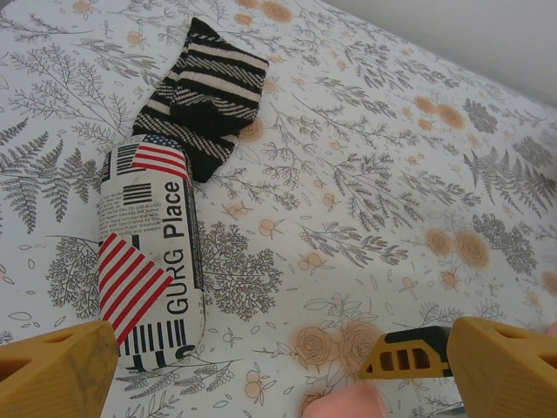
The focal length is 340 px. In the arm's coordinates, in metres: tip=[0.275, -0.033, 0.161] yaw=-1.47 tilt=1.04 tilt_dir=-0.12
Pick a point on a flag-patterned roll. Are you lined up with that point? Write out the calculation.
Flag-patterned roll: pixel (149, 252)
Spot straight below the gripper: (202, 385)
Gap right in the picture ≈ -0.045 m
Gap up in the picture ≈ 0.070 m
Picture right, in the arm's axes = (cos(yaw), sin(yaw)) = (cos(-1.47), sin(-1.47)) = (0.101, -0.995)
Picture up, in the arm's axes = (-sin(yaw), cos(yaw)) = (0.995, 0.101)
Move = gap right * picture right + gap up * picture up = -0.045 * (0.101, -0.995) + 0.070 * (0.995, 0.101) = (0.065, 0.052) m
New position = tip + move = (0.275, -0.033) + (0.065, 0.052) = (0.340, 0.019) m
Distance to move = sqrt(0.065^2 + 0.052^2) = 0.083 m
Lined up (within 0.02 m)? 0.083 >= 0.02, so no
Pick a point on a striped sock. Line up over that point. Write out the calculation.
Striped sock: pixel (204, 87)
Spot straight below the gripper: (202, 385)
Gap right in the picture ≈ -0.027 m
Gap up in the picture ≈ 0.242 m
Picture right, in the arm's axes = (cos(yaw), sin(yaw)) = (cos(-1.47), sin(-1.47)) = (0.101, -0.995)
Picture up, in the arm's axes = (-sin(yaw), cos(yaw)) = (0.995, 0.101)
Move = gap right * picture right + gap up * picture up = -0.027 * (0.101, -0.995) + 0.242 * (0.995, 0.101) = (0.238, 0.051) m
New position = tip + move = (0.275, -0.033) + (0.238, 0.051) = (0.513, 0.018) m
Distance to move = sqrt(0.238^2 + 0.051^2) = 0.243 m
Lined up before moving (within 0.02 m)? 0.243 >= 0.02, so no
